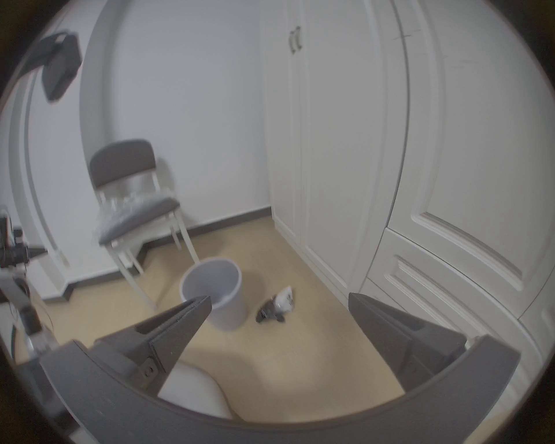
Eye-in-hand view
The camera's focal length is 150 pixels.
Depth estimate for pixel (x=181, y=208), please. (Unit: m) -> 0.992 m
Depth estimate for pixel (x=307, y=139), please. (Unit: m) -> 0.510 m
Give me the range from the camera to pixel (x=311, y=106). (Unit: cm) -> 42.9 cm
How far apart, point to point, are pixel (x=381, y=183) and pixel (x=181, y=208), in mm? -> 1184 mm
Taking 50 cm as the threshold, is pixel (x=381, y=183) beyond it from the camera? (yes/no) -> no
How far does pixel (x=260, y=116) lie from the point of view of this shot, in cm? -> 94.0 cm
